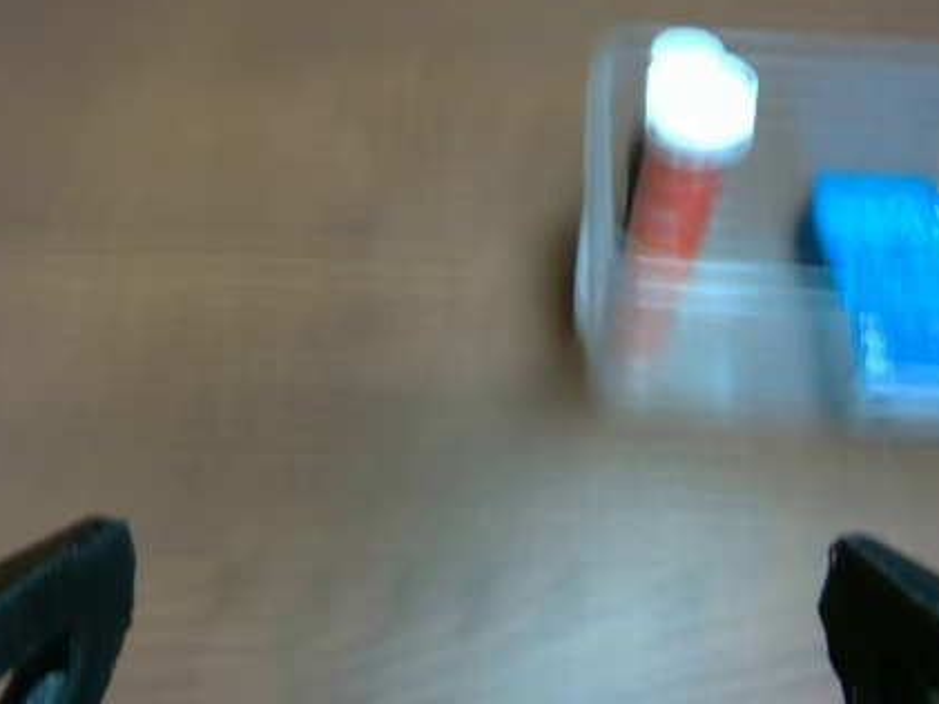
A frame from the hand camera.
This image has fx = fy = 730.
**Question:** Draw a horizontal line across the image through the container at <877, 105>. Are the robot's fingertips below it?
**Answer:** Yes.

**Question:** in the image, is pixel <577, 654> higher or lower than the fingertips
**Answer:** In the image, pixel <577, 654> appears lower than the fingertips.

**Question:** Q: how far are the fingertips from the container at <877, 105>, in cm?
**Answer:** It measures 31.7 cm.

